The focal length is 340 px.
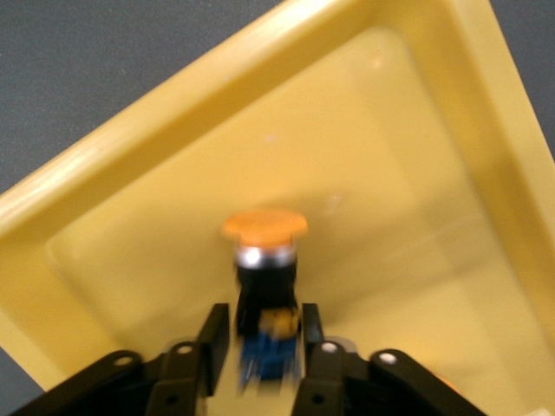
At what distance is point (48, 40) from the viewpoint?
15.7cm

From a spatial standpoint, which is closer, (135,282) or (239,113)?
(239,113)

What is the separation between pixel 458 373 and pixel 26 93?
28.8 cm

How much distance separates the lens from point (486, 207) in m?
0.18

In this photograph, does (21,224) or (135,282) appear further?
(135,282)

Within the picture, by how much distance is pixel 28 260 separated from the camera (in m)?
0.17

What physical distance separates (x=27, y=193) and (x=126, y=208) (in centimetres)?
4.3

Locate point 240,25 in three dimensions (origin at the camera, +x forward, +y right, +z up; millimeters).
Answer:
(157, -19, 87)

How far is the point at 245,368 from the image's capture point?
15.1 cm

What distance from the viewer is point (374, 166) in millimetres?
174

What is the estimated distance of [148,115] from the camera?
0.14 m

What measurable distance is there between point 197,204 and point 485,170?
5.84 inches

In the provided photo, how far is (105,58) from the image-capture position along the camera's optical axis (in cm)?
16.0

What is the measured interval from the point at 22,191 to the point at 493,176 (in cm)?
21.8

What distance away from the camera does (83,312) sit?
0.19 m

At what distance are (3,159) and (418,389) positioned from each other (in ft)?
0.69

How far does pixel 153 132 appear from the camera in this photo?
0.457 ft

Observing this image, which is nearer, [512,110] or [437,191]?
[512,110]

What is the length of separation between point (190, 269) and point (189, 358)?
3.05 inches

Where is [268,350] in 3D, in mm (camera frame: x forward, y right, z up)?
(144, -5, -61)

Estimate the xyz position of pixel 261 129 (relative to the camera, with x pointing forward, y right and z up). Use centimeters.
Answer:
(16.7, -0.9, 4.0)
